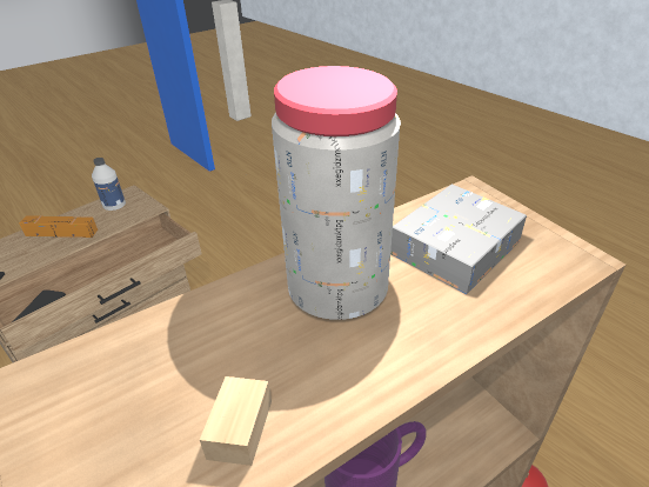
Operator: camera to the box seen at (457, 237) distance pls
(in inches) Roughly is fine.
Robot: 15
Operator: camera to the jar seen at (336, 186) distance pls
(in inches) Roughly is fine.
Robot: 11
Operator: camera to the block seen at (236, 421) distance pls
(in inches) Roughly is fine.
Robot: 10
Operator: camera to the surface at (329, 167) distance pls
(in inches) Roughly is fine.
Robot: 10
